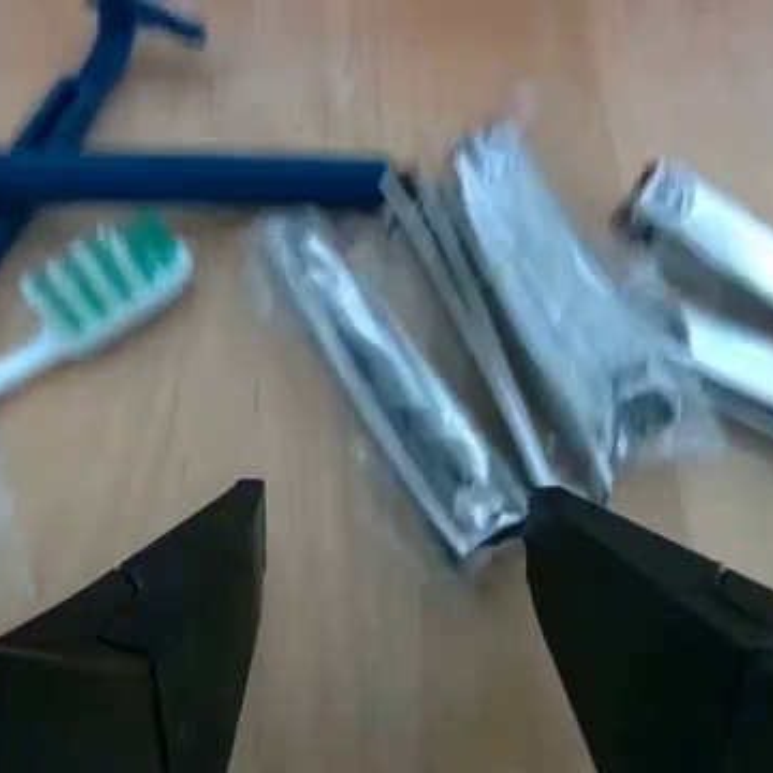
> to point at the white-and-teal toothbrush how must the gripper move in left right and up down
left: 2.1 inches and up: 1.1 inches
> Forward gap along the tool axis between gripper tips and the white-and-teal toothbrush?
~1.3 inches
